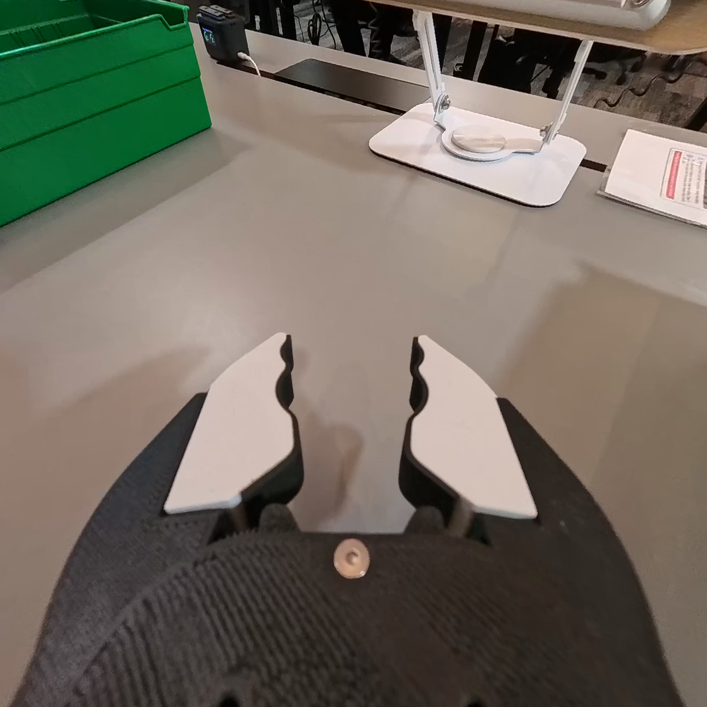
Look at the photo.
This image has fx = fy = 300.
the green bin at column 95, row 103 distance to camera (cm) = 27.7
the printed sheet at column 665, row 179 distance to camera (cm) = 32.5
the spot at column 156, row 235 distance to camera (cm) = 27.3
the grey table at column 344, row 245 distance to camera (cm) = 26.9
the spot at column 637, row 387 distance to camera (cm) = 19.6
the spot at column 278, row 203 distance to camera (cm) = 30.1
range to the spot at column 390, row 258 (cm) = 26.0
farther object (the spot at column 415, row 535 | the spot at column 507, row 36) = spot at column 507, row 36
